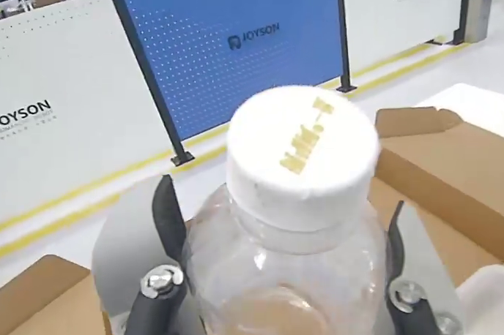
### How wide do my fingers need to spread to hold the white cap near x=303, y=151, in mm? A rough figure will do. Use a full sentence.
The span of the white cap near x=303, y=151 from edge to edge is 33 mm.

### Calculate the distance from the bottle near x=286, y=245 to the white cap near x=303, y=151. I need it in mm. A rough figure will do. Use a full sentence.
The 3D distance between the bottle near x=286, y=245 and the white cap near x=303, y=151 comes to 24 mm.

